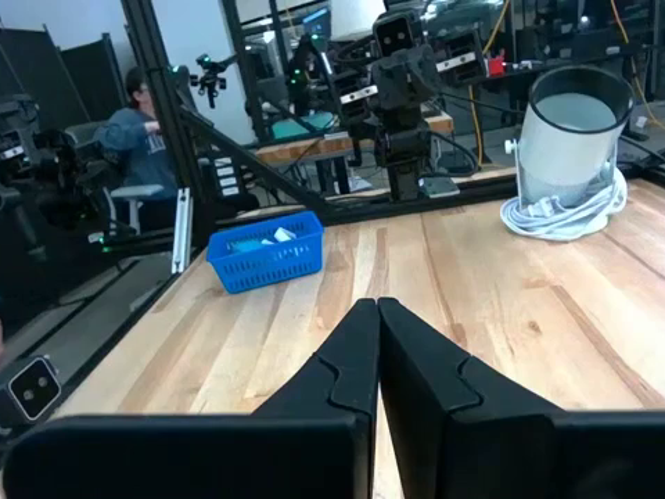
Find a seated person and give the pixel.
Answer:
(150, 132)

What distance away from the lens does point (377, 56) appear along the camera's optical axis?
586 millimetres

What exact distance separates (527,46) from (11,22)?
440.2 centimetres

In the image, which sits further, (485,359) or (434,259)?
(434,259)

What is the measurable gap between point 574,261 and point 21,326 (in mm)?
2899

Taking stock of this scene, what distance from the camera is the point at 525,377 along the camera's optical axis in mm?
345

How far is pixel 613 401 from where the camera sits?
1.007ft

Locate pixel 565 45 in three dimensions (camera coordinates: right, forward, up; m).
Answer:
(2.308, 4.335, 2.019)

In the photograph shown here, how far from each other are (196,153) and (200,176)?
0.040 meters

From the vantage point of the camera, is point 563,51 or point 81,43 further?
point 563,51

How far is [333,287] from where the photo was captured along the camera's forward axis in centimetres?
55.5

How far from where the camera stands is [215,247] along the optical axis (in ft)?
2.085

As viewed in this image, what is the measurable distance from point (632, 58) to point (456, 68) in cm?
500.4

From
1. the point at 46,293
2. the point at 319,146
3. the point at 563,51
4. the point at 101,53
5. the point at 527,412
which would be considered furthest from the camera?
the point at 563,51

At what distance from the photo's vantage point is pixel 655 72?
170.23 inches

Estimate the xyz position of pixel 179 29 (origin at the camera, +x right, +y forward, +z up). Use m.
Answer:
(-0.822, 2.419, 1.182)

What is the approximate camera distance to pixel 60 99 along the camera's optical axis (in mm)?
3203

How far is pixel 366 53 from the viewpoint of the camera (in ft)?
1.958
